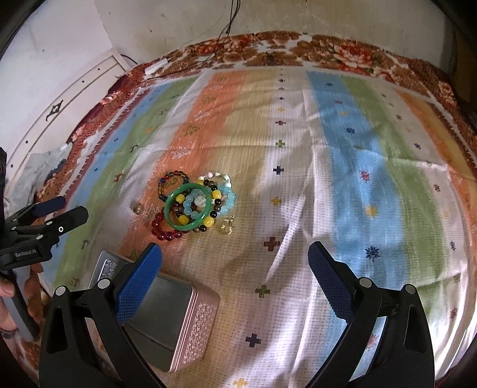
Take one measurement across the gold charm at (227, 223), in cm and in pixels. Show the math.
Real size ~ 2.7 cm
Edge pixels: (226, 235), (228, 215)
Apparent size = sqrt((228 - 226)**2 + (235 - 215)**2) = 20 px
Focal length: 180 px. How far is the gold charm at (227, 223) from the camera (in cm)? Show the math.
Depth = focal length * real size / apparent size = 180 * 2.7 / 20 = 24.3 cm
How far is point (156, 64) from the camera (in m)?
0.762
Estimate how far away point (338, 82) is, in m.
0.413
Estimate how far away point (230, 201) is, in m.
0.255
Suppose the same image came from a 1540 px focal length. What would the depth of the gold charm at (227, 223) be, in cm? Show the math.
Depth = focal length * real size / apparent size = 1540 * 2.7 / 20 = 207.9 cm
